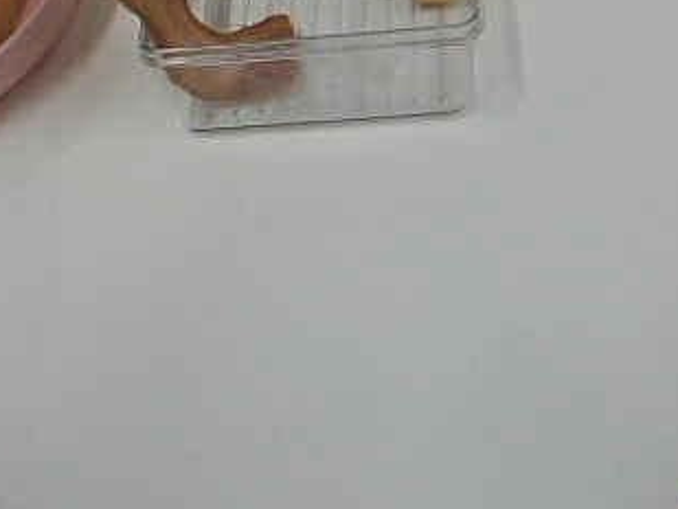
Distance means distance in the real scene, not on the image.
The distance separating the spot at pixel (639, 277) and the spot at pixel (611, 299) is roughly 0.014 m.
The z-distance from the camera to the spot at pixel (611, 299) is 0.388 m.
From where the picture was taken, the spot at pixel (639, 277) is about 0.392 m away.
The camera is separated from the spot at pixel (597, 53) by 0.461 m.
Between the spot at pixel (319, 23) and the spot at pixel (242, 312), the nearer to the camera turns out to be the spot at pixel (242, 312).
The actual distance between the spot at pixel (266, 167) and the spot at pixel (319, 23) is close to 0.085 m.
